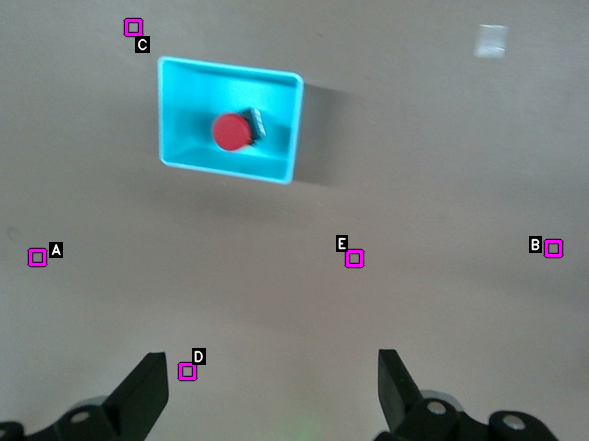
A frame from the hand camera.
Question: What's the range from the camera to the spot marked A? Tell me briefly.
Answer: Around 54.0 cm.

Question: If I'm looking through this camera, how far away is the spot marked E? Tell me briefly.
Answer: It's 46.8 cm away.

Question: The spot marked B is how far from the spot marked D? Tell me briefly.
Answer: My estimate is 55.6 cm.

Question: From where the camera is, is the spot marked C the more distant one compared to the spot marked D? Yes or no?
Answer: No

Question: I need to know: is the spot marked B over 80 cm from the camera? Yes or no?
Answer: No

